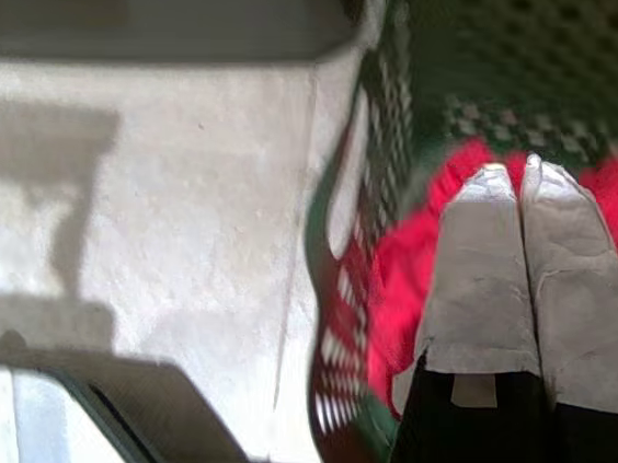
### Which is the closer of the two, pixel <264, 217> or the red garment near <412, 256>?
The red garment near <412, 256>.

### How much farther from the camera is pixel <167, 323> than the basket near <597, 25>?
20.4 cm.

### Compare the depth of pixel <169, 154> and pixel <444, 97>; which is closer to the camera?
Pixel <444, 97>.

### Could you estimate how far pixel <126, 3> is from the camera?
67.9 cm.

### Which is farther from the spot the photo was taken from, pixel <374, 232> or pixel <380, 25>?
Pixel <374, 232>.

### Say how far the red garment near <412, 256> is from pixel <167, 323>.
28.0 cm.

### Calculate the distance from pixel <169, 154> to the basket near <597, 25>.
44.8 cm.

